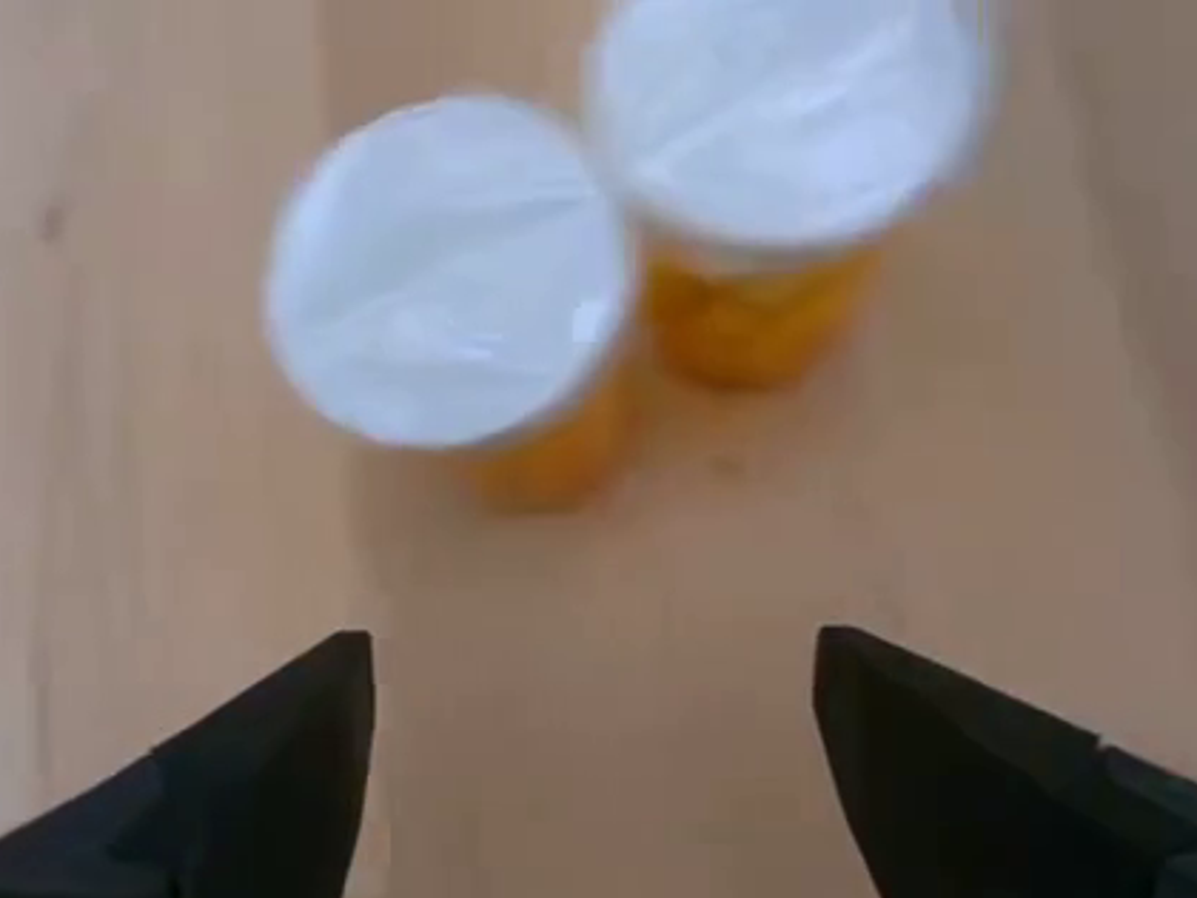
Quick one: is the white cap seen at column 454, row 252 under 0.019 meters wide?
no

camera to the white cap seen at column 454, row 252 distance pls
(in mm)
106

